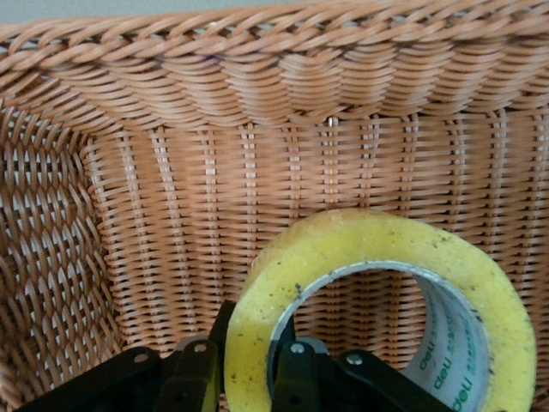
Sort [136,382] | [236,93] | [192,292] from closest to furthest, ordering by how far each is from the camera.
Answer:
[136,382]
[236,93]
[192,292]

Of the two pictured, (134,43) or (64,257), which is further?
(64,257)

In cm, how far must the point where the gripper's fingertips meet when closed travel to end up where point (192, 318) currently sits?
6.0

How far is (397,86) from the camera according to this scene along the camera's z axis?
0.485ft

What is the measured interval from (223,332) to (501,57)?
0.507ft

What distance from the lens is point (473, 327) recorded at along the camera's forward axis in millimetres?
118

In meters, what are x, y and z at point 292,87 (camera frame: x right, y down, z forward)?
(0.007, -0.054, 0.146)

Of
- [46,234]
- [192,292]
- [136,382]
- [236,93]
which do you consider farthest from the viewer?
[192,292]

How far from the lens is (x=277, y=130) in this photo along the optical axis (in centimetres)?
17.9

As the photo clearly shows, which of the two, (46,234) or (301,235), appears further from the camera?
(46,234)

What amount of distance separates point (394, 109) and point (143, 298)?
181 millimetres

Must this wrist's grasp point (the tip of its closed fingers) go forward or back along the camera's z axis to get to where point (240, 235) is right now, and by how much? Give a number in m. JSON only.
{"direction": "forward", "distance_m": 0.029}

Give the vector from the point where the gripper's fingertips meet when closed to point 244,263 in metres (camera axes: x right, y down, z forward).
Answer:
(-0.009, -0.030, 0.034)

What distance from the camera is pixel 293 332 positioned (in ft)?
0.44

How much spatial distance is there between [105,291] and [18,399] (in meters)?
0.06

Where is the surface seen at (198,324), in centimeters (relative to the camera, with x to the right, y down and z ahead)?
(-4.9, 7.2, 20.8)

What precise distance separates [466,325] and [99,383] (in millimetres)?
126

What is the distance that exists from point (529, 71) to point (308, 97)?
0.308 ft

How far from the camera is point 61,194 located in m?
0.18

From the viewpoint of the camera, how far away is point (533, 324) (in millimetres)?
198

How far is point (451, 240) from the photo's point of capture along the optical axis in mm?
109

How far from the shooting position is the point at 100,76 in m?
0.14

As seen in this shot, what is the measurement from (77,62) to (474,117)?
18.5 centimetres

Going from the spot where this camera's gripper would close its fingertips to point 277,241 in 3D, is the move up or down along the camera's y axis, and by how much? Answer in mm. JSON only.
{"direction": "up", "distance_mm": 49}

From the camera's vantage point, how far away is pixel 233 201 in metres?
0.19

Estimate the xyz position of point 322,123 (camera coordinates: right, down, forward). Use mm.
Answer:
(24, -46, 177)

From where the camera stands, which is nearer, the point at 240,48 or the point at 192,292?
the point at 240,48
